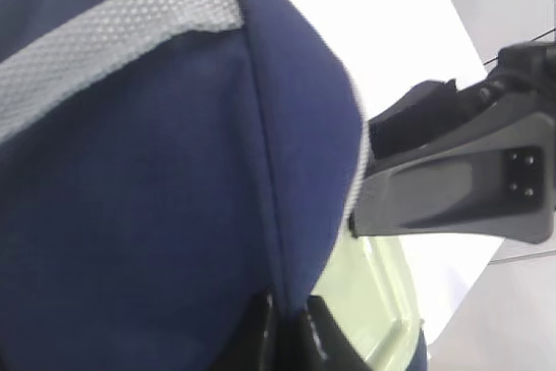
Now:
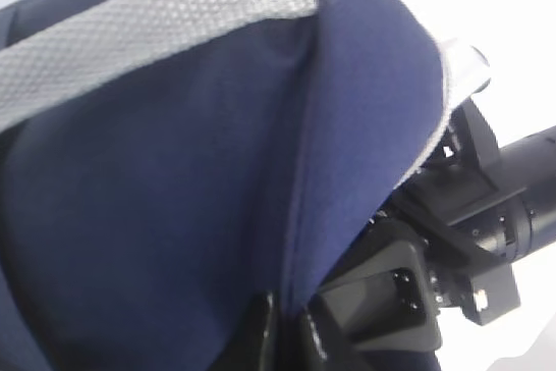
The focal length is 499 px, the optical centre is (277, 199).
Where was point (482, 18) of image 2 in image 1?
[362, 38]
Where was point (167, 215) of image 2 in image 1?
out of view
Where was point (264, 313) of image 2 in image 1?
on the gripper
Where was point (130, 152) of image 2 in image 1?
out of view
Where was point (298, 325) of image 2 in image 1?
on the gripper
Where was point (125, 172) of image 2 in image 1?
out of view
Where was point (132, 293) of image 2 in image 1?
out of view
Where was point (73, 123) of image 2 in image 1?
out of view
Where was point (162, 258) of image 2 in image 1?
out of view
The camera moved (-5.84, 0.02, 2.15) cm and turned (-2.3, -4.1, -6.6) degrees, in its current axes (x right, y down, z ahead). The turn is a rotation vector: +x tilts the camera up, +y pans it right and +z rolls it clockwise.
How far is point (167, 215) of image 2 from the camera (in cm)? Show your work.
Match in image 1: out of view, so can't triangulate
Depth ≈ 12.3 cm
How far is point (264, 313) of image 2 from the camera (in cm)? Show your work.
Match in image 1: it moves with the camera, so can't triangulate
Depth ≈ 10.2 cm
